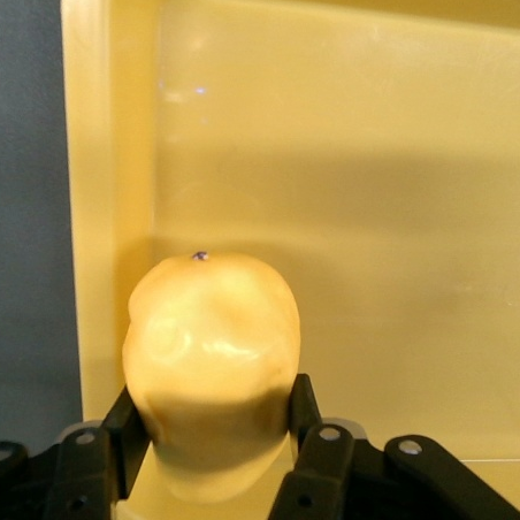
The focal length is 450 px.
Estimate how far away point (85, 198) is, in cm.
14.7
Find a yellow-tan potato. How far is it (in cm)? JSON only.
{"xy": [211, 342], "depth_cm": 13.1}
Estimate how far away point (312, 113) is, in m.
0.168
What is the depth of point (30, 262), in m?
0.182
